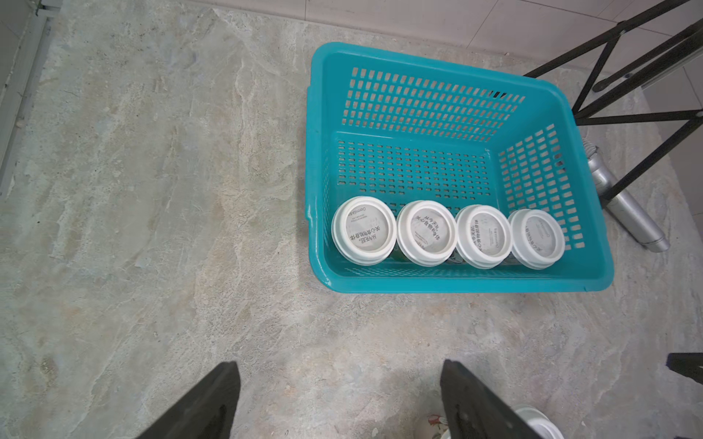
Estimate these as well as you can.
Query: How far do I need to slide sideways to line up with the white-lidded yogurt cup at (364, 231) (millimeters)? Just the number. Positive means right.
Result: 24
Query: Is the teal basket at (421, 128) beyond where the jaws end up after a 400 millimeters advance along their pointing direction? Return a boolean.
Result: false
Query: How far must the end effector travel sideways and vertically to aim directly at the teal basket (millimeters)? Just the number. Positive means right and down.
Result: 120, -47
Query: distance camera the white-lidded yogurt cup at (364, 231)
Report lengths in millimeters. Just the number.
Result: 265
